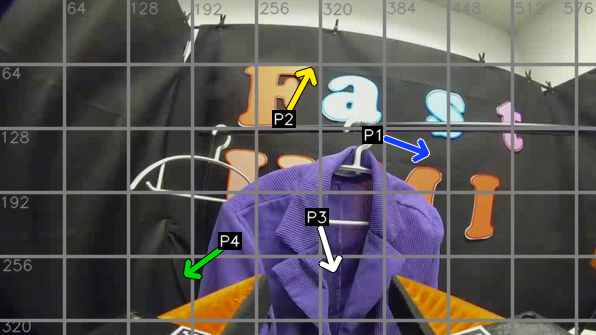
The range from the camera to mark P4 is 34 inches.
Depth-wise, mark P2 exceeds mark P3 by 24 inches.
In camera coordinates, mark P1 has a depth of 34 inches.
